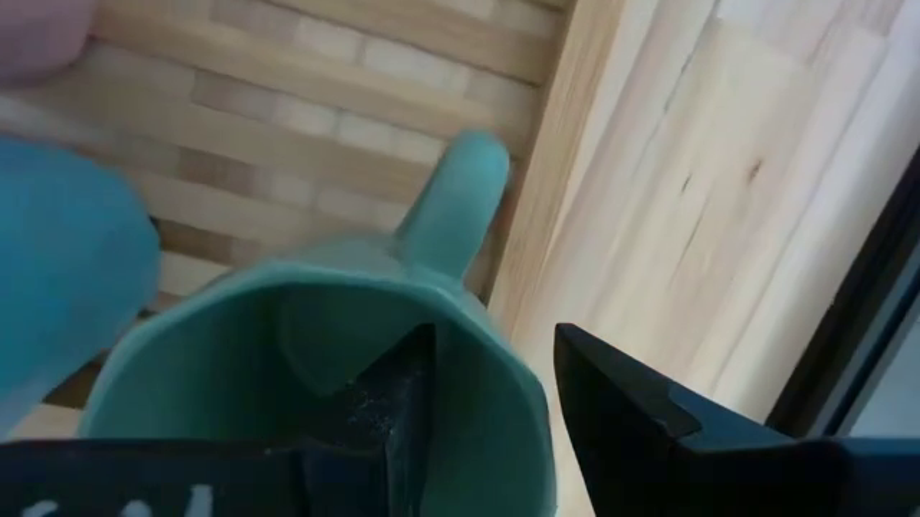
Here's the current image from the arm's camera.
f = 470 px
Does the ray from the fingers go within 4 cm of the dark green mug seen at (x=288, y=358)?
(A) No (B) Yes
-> (A)
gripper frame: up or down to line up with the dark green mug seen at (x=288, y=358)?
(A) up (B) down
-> (B)
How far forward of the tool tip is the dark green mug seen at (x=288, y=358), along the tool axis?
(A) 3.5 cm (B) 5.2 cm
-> (A)
